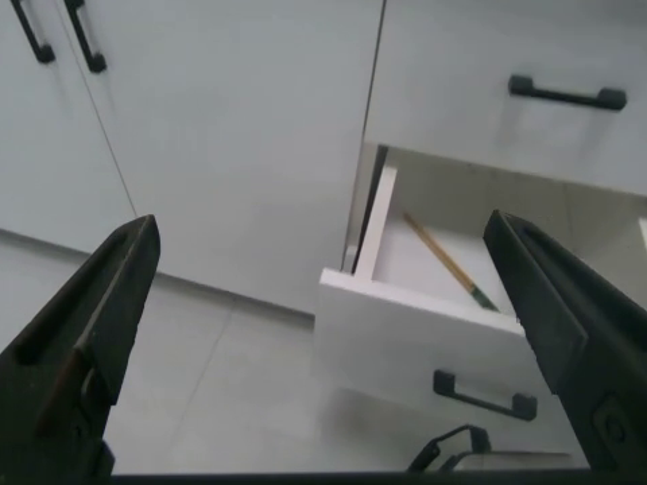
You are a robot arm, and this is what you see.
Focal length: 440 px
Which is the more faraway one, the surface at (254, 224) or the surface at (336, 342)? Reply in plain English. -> For the surface at (254, 224) versus the surface at (336, 342), the deeper object is the surface at (254, 224).
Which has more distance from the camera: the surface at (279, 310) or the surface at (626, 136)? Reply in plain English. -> Of the surface at (626, 136) and the surface at (279, 310), the one farther from the camera is the surface at (279, 310).
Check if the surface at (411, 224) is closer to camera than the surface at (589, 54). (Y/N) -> N
